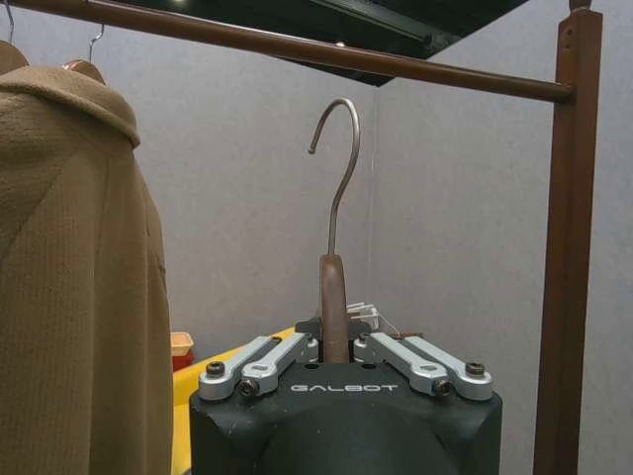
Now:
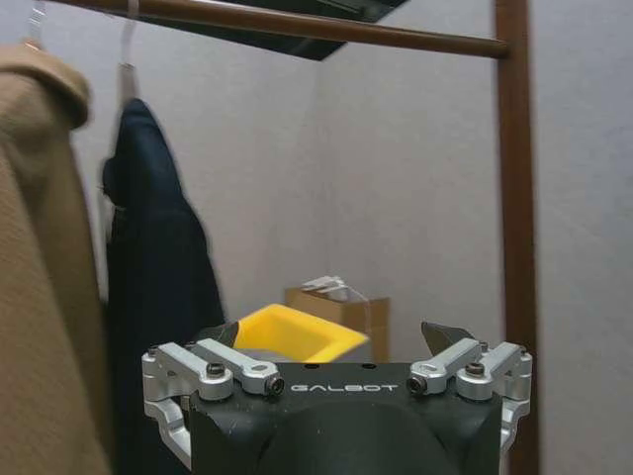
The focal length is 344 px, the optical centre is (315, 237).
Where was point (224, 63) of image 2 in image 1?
[282, 83]
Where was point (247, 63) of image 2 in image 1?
[305, 84]
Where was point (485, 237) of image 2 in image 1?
[532, 285]
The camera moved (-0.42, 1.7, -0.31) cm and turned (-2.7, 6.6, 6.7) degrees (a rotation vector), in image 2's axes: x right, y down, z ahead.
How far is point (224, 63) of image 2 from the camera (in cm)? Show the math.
In image 1: (282, 83)
Lens distortion: small
With the camera's turn undone = (282, 83) rotated by (2.7, -6.6, -6.7) degrees = (221, 67)
Parallax in y = 67 − 63 = 4 px, too small to triangulate
Estimated depth ≈ 104.7 cm
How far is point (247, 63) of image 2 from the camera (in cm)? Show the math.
In image 1: (305, 84)
Lens distortion: small
With the camera's turn undone = (305, 84) rotated by (2.7, -6.6, -6.7) degrees = (245, 67)
Parallax in y = 67 − 63 = 4 px, too small to triangulate
Estimated depth ≈ 108.2 cm
